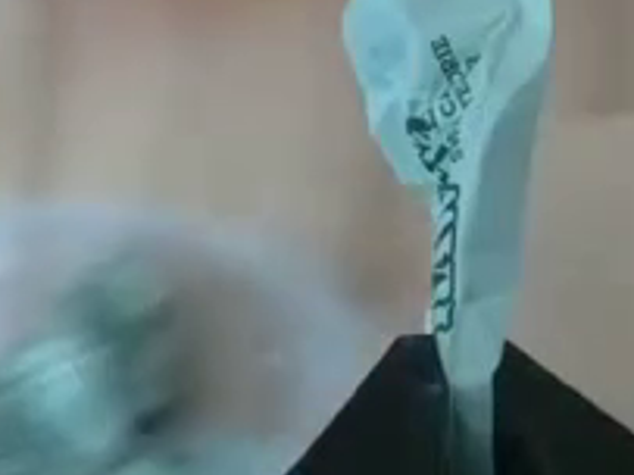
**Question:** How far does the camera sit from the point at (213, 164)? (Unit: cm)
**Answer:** 25.5 cm.

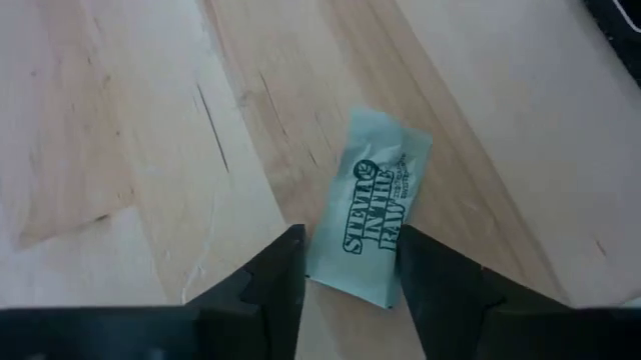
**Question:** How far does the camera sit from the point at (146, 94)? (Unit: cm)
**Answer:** 11.9 cm.

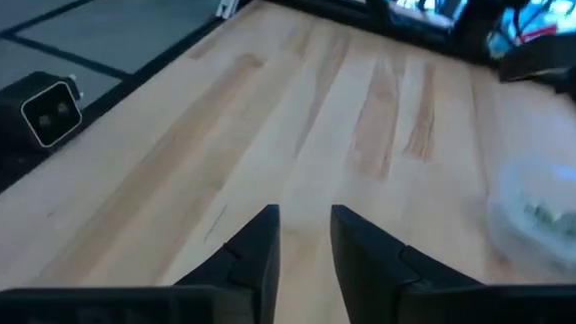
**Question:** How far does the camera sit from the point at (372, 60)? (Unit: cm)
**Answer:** 47.9 cm.

